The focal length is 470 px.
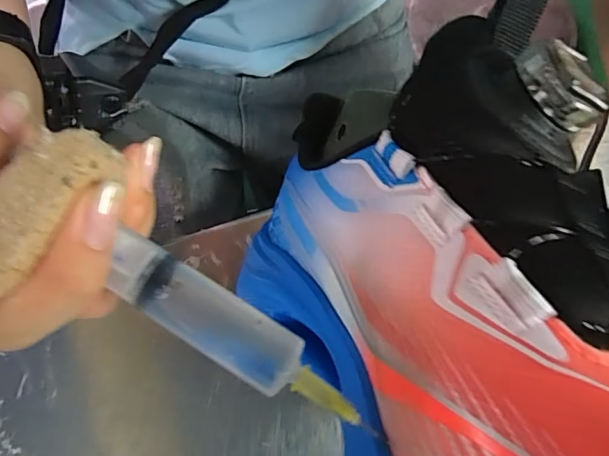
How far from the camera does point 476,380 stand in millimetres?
105

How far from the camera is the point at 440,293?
0.397 ft

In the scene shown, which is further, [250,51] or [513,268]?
[250,51]

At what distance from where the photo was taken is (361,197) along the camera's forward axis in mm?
163

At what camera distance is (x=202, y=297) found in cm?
11.9

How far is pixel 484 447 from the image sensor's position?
0.317ft

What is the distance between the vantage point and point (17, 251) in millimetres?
91

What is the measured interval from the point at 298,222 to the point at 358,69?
0.29m

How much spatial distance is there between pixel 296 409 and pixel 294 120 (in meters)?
0.25

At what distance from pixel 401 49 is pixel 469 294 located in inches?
16.32

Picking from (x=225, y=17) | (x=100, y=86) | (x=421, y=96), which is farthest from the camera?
(x=225, y=17)

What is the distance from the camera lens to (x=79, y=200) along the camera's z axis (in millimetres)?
99

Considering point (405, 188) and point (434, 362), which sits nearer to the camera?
point (434, 362)

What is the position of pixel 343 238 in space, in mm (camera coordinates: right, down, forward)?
(13, 3, 163)

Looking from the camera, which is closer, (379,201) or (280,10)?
(379,201)

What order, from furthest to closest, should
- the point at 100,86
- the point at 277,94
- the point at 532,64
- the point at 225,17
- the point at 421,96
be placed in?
the point at 277,94 > the point at 225,17 > the point at 100,86 > the point at 421,96 > the point at 532,64

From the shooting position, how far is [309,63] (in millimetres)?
419

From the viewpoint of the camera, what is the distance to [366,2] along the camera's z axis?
41.6 centimetres

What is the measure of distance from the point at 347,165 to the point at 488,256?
70mm

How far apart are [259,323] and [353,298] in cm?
4.3

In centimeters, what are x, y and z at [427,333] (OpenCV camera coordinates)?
(2.9, 2.5, 11.8)

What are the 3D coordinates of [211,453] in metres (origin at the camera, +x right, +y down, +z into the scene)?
(-0.053, 0.125, 0.258)

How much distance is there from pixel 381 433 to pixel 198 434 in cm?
16.8
